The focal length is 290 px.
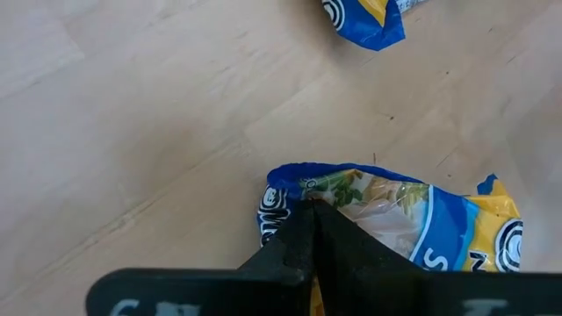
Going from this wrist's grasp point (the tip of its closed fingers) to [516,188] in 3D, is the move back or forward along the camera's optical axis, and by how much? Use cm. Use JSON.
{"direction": "forward", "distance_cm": 3.6}

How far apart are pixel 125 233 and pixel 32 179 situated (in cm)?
2.9

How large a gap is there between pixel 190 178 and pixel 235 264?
3.5 centimetres

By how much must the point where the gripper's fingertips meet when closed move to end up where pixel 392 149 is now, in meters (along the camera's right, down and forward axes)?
(0.036, -0.024, 0.009)

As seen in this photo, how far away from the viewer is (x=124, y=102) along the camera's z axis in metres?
0.084

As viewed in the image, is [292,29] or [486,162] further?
[486,162]

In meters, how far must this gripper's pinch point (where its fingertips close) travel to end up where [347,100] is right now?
0.045

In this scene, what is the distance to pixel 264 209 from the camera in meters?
0.100

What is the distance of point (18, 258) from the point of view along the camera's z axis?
3.08 inches

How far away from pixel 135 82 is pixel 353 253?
0.078 metres

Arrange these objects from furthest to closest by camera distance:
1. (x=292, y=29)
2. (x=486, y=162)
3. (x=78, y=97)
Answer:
1. (x=486, y=162)
2. (x=292, y=29)
3. (x=78, y=97)

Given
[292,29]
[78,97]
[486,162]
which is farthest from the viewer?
[486,162]

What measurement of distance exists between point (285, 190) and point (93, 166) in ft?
0.198

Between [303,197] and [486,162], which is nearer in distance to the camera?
[303,197]

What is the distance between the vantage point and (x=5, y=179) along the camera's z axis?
0.077 metres

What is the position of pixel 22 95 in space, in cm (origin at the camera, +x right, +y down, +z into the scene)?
(-7.1, -1.8, 7.6)

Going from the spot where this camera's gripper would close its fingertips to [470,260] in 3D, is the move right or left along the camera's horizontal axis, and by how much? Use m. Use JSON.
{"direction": "right", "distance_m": 0.055}

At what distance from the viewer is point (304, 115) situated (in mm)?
103

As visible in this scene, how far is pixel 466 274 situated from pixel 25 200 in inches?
4.10

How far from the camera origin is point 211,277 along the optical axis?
0.115ft

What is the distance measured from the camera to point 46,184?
80mm

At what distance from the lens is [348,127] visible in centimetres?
11.0

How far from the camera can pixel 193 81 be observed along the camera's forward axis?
90 millimetres

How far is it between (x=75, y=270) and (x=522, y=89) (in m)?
0.203

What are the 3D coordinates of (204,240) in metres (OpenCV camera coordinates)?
(-0.027, 0.027, 0.095)

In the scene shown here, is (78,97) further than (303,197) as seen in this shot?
No

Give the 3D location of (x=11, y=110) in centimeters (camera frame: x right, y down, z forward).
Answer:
(-7.3, -1.4, 7.6)
